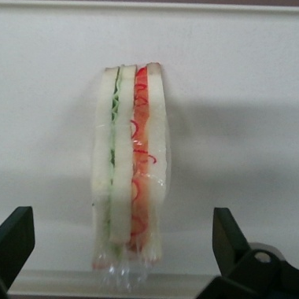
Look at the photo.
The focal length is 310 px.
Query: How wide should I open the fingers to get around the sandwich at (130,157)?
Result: It measures about 5 cm.
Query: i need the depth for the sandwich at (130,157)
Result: 20 cm.
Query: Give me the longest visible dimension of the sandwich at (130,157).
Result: Best guess, 14 cm.
